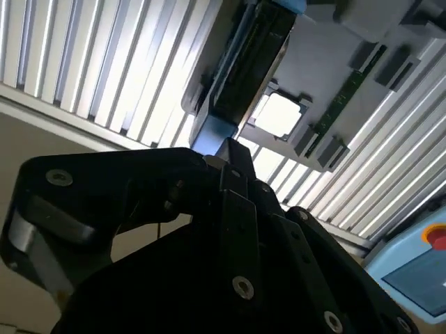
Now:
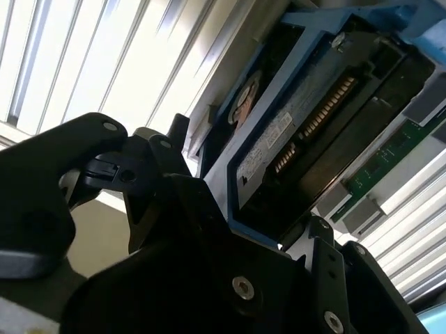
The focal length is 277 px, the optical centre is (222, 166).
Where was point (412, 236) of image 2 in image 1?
[380, 170]
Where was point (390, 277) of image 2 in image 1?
[368, 209]
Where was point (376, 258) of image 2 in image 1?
[354, 193]
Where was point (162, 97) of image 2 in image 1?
[166, 73]
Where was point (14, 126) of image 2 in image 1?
[58, 109]
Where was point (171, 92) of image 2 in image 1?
[171, 69]
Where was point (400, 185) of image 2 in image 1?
[360, 125]
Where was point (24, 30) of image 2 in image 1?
[63, 34]
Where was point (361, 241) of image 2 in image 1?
[338, 179]
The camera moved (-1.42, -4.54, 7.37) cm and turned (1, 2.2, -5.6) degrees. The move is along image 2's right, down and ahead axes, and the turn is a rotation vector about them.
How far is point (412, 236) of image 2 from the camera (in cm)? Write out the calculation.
Same point in image 1: (380, 170)
Lens distortion: small
With the camera's turn undone = (380, 170) rotated by (-1, -2.2, 5.6) degrees = (365, 189)
Disparity in x = 365 − 412 = -47 px
Pixels from centre = 365 − 222 = 143 px
Depth = (focal length × move right − pixels from centre × move ahead) / disparity = (277 × (-1.42) − 143 × 7.37) / (-47) = (-393.34 − 1053.91) / (-47) = -1447.25 / (-47) = 30.8 cm
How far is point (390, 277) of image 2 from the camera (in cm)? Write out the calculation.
Same point in image 1: (368, 209)
Lens distortion: small
With the camera's turn undone = (368, 209) rotated by (-1, -2.2, 5.6) degrees = (350, 226)
Disparity in y = 226 − 277 = -51 px
Pixels from centre = 226 − 166 = 60 px
Depth = (focal length × move down − pixels from centre × move ahead) / disparity = (277 × (-4.54) − 60 × 7.37) / (-51) = (-1257.58 − 442.2) / (-51) = -1699.78 / (-51) = 33.3 cm
